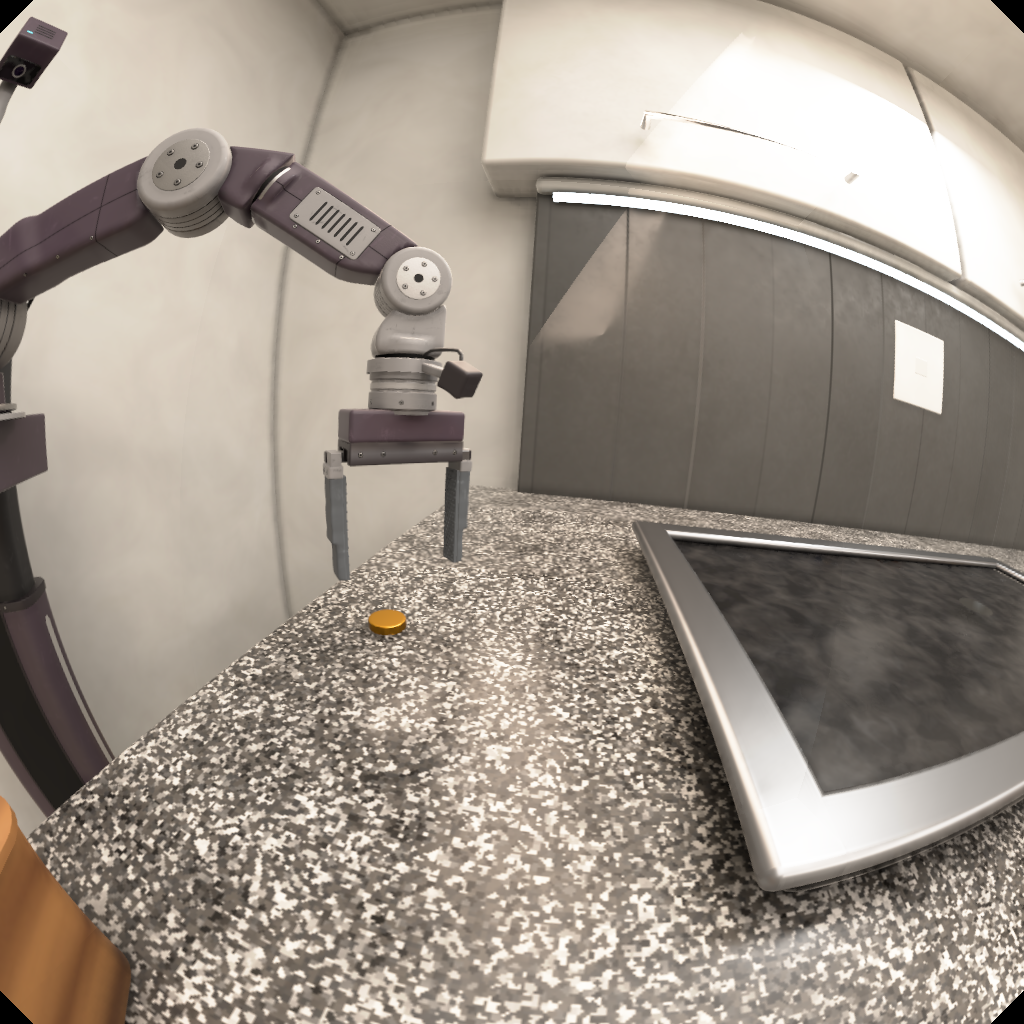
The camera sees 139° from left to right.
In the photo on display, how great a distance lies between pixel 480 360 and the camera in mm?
1232

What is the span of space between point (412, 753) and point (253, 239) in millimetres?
1576

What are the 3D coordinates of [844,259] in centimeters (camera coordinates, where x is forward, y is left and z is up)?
(85.9, -103.8, 78.8)

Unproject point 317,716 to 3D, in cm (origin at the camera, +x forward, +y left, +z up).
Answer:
(28.6, 15.6, -16.4)

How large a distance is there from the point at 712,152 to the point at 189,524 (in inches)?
73.51

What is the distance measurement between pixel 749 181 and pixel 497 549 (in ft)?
3.886

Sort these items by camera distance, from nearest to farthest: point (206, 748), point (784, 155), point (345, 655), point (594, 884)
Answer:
point (594, 884) < point (206, 748) < point (345, 655) < point (784, 155)

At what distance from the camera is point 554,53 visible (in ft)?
2.420

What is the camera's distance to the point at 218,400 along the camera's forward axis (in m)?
1.088

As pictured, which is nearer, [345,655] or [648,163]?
[345,655]

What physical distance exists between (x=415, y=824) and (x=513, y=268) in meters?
1.331

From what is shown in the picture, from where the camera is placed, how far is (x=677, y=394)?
1.065 metres

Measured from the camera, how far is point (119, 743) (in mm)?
679

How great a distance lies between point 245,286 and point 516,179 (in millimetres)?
940

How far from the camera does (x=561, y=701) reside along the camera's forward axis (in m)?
0.338

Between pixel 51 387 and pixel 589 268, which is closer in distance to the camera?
pixel 51 387

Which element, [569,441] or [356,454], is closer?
[356,454]

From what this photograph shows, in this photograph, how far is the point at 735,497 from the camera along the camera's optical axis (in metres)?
1.102

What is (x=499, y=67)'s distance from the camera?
30.54 inches

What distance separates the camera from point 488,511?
962mm

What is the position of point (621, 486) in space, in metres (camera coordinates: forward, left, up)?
(1.149, -0.305, 0.071)

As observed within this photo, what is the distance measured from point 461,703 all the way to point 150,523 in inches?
43.75

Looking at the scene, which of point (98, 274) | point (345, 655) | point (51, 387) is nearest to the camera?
point (345, 655)
